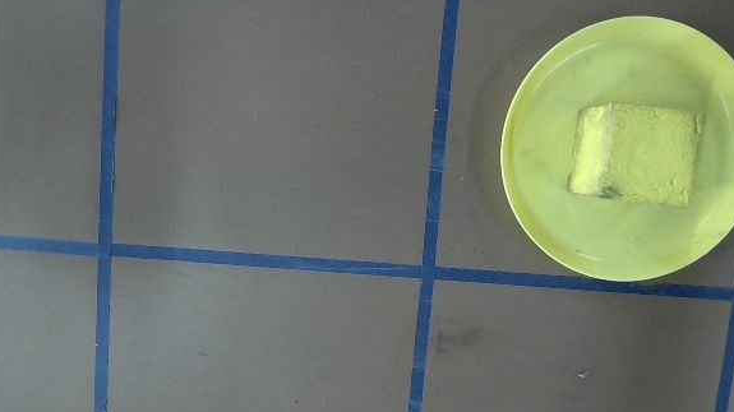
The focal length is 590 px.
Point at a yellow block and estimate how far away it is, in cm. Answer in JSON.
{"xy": [640, 154], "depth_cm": 37.1}
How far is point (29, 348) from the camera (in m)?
0.455
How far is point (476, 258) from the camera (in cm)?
44.3
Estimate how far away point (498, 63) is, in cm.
42.5
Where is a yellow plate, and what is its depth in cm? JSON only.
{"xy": [544, 203], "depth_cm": 43.3}
